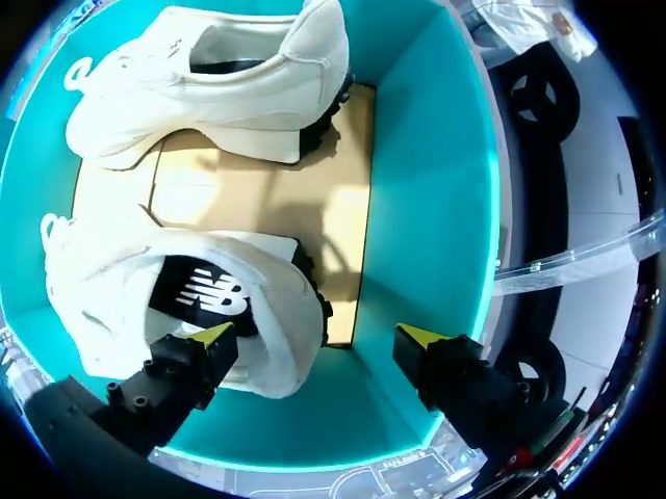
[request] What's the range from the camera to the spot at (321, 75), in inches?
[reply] 3.6 in
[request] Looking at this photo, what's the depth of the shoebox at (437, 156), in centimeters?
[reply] 10.7 cm
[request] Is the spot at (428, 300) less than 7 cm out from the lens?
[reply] No
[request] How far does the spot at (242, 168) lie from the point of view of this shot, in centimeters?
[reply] 17.7 cm
